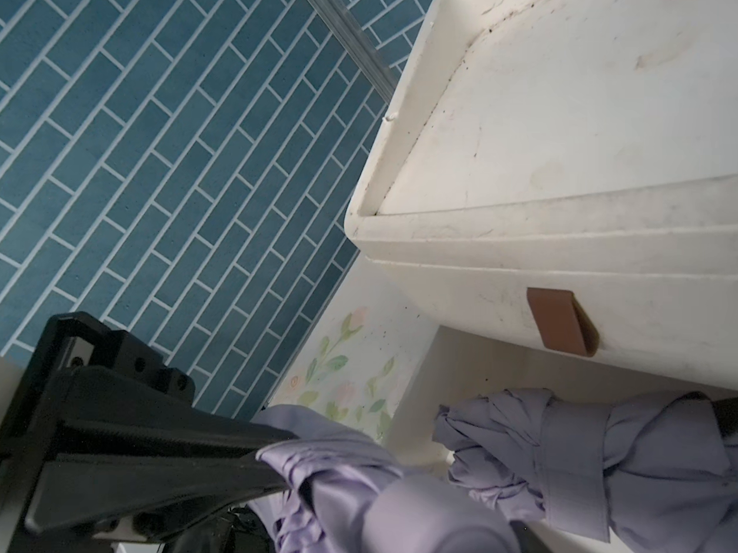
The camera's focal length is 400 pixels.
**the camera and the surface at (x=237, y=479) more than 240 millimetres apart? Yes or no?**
No.

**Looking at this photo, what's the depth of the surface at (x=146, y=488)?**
The surface at (x=146, y=488) sits about 11.3 centimetres away.

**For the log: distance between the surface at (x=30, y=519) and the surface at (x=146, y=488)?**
Close to 2.9 centimetres.

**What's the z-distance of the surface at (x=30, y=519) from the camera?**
10.0 centimetres.

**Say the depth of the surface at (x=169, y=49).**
Roughly 65.0 centimetres.

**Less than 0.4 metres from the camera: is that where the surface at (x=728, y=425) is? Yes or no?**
Yes.

